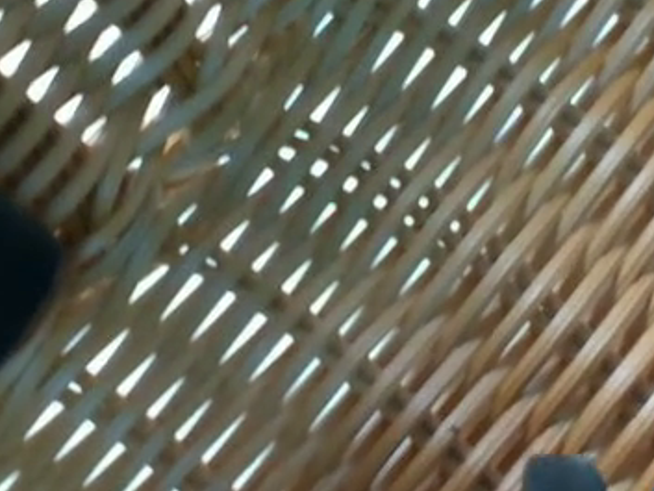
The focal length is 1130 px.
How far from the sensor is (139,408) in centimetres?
17.0

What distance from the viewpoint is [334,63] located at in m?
0.18

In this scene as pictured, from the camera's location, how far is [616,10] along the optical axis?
0.593 feet

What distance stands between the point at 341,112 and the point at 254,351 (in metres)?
0.04

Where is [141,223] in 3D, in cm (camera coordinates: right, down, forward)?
(-2.8, -0.3, 17.3)

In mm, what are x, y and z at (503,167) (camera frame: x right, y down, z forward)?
(27, -12, 175)

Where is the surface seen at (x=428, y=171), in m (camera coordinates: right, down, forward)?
(0.016, -0.012, 0.176)

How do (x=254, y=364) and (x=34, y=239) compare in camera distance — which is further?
(x=254, y=364)

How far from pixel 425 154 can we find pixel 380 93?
0.01 m

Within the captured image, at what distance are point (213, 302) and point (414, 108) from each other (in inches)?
1.73

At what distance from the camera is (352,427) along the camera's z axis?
167mm

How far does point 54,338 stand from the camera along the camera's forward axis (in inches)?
6.76

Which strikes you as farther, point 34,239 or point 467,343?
point 467,343

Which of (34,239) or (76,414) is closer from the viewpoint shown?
(34,239)

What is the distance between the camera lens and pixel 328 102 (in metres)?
0.18

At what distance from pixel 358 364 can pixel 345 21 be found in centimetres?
5.4

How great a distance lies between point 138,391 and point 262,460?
2.1 centimetres

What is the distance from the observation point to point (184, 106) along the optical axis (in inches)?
6.67

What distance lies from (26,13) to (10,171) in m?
0.02

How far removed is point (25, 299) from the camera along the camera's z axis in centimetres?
15.0

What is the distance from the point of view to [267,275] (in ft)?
0.57
